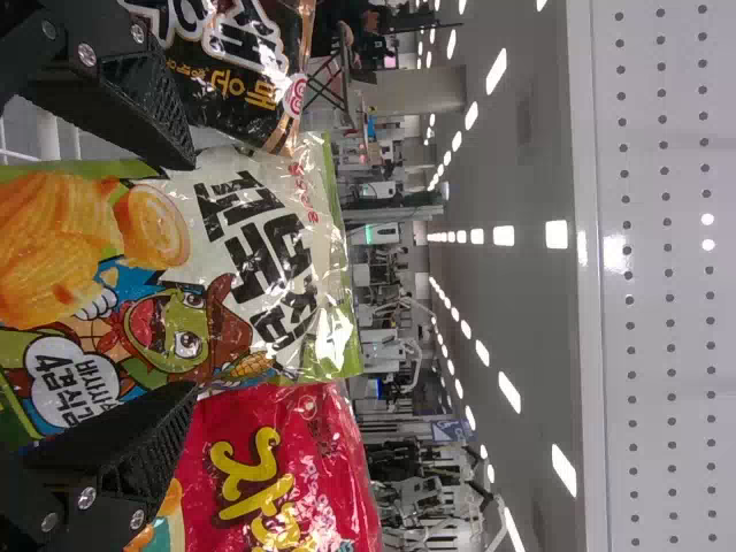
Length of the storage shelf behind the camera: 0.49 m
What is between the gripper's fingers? A green and white snack bag
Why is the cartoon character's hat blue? It's reddish-brown, not blue.
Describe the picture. A sideways view shows black gripper fingers around a green and white Korean snack bag, with a red bag and a black bag beside it and a large room with rows of ceiling lights behind.
What's the depth of point [83, 323] in this frame? I'd say 221 millimetres.
Checking: how far is the Gkobukchip bag at [259, 259] from my camera right now? Depth: 260 millimetres.
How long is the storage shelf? The storage shelf is 0.49 m long.
Distance from point [645, 492] to the Gkobukchip bag at [259, 259]? Somewhere around 290 millimetres.
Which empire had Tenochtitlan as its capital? The Aztec Empire
